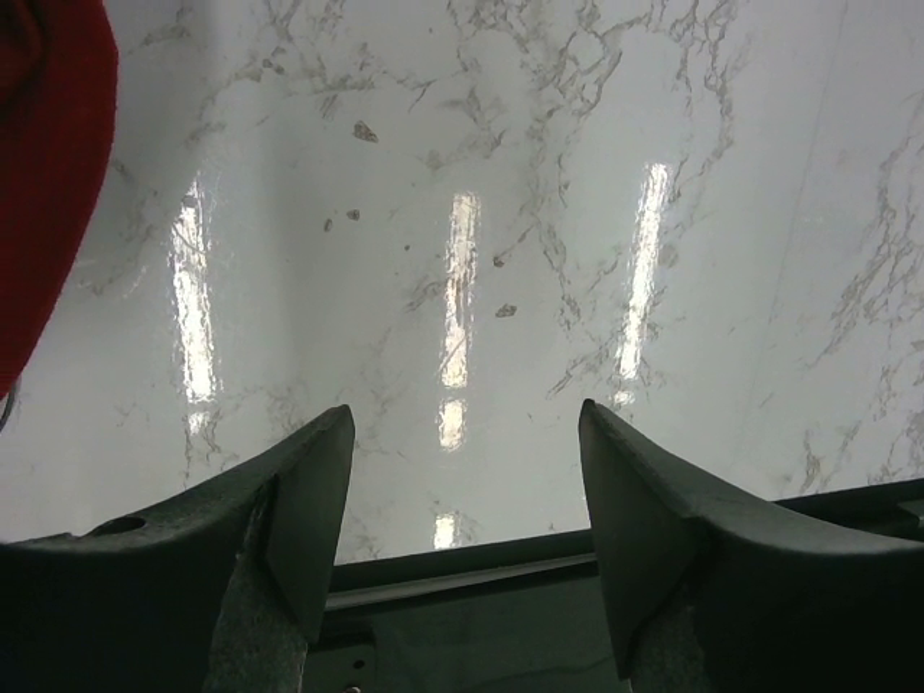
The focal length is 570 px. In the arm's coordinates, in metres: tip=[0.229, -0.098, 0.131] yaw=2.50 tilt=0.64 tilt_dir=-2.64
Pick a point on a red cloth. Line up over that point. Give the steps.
Red cloth: at (59, 58)
Spot straight below the gripper: (387, 314)
Gap right in the picture ~ -0.085 m
Gap up in the picture ~ 0.087 m
Picture right, in the arm's axes = (cos(yaw), sin(yaw)) = (cos(2.50), sin(2.50)) = (-0.801, 0.598)
Picture up, in the arm's axes = (-sin(yaw), cos(yaw)) = (-0.598, -0.801)
Move = gap right * picture right + gap up * picture up = -0.085 * (-0.801, 0.598) + 0.087 * (-0.598, -0.801) = (0.016, -0.121) m
New position = tip + move = (0.229, -0.098) + (0.016, -0.121) = (0.245, -0.219) m
Distance to move = sqrt(0.016**2 + (-0.121)**2) = 0.122 m
Lined up already (within 0.02 m)? 0.122 >= 0.02, so no
